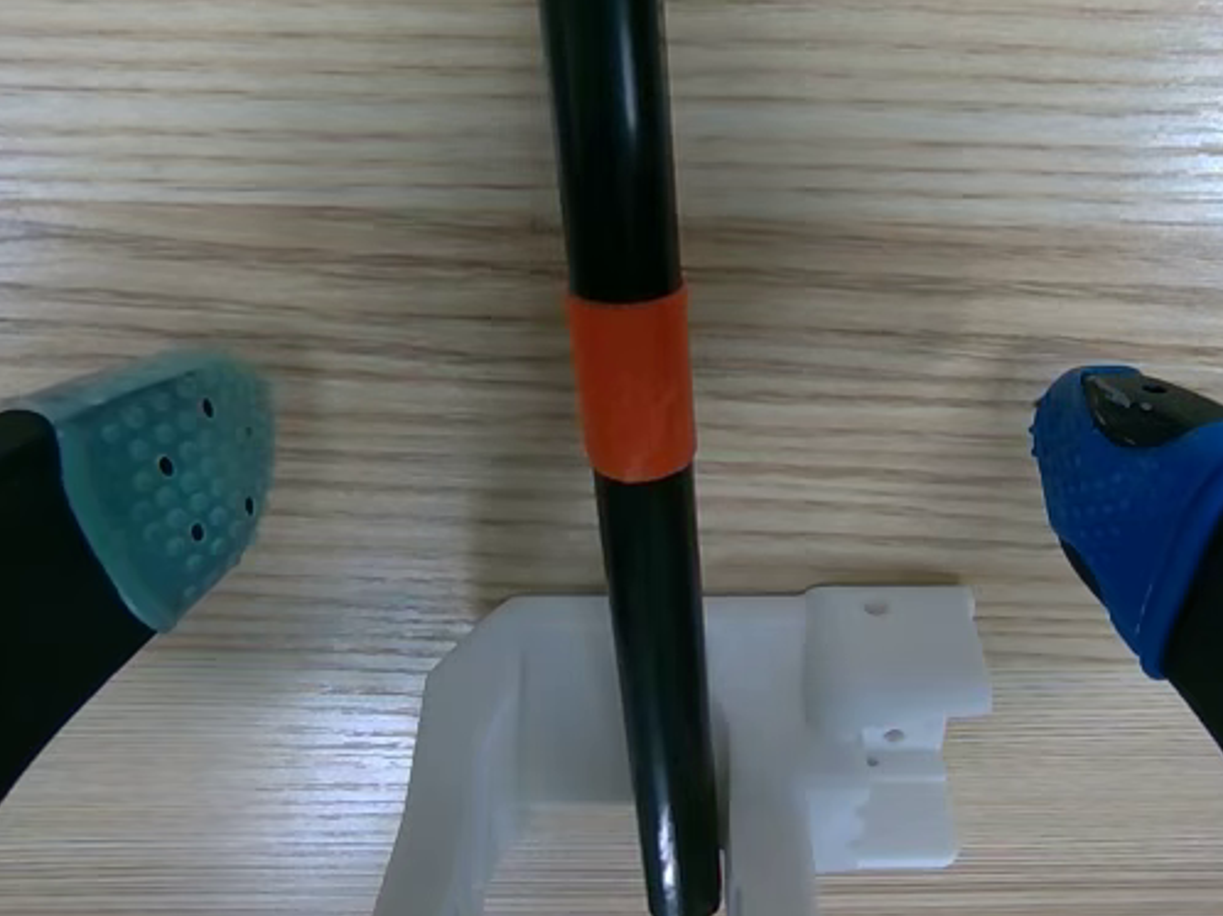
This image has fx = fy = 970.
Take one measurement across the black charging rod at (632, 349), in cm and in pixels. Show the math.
Real size: about 1.3 cm
Edges: (574, 356), (689, 344)
Apparent size = sqrt((689 - 574)^2 + (356 - 344)^2) = 116 px
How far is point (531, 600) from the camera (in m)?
0.160
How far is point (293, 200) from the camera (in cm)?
12.3
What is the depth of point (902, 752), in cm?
16.7
